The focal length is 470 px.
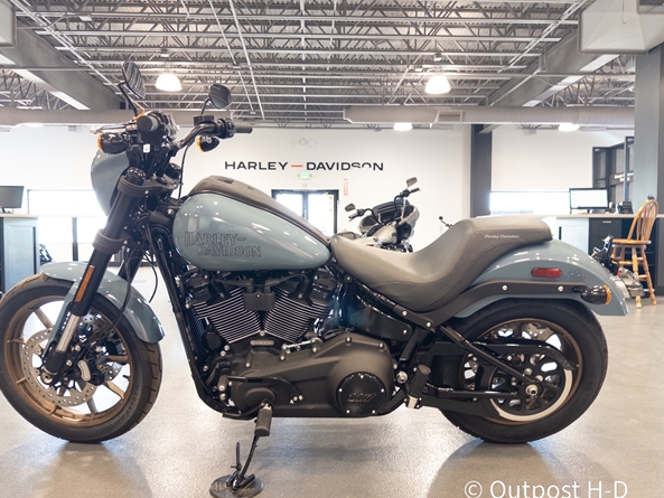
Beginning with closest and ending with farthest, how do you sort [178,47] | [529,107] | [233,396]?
[233,396], [178,47], [529,107]

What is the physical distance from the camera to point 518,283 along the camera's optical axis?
173cm

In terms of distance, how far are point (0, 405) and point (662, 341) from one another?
15.0 ft

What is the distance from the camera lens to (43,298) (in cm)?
192

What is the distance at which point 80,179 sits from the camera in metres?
13.8

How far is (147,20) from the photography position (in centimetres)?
755

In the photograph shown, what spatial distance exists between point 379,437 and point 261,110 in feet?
36.9

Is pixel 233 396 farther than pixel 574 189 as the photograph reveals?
No

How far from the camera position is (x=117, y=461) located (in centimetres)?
179

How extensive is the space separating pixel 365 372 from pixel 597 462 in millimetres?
1001

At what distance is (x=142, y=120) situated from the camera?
1.59m

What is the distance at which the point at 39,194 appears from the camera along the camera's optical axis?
13781mm

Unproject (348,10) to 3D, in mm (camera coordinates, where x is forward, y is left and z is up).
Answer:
(7353, -258, 3687)

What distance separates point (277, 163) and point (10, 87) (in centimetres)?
665

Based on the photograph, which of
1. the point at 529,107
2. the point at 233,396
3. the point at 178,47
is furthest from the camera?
the point at 529,107

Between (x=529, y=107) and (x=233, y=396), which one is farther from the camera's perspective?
(x=529, y=107)

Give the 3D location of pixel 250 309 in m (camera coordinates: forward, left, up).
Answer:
(1.69, 0.29, -0.22)

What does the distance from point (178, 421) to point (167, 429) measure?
10 cm

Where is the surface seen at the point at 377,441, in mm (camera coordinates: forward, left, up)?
(2004, -195, -819)

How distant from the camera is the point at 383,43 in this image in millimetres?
9230

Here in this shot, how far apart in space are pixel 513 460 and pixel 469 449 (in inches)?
6.7

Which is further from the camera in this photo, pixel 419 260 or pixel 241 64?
pixel 241 64

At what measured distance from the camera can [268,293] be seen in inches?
66.0
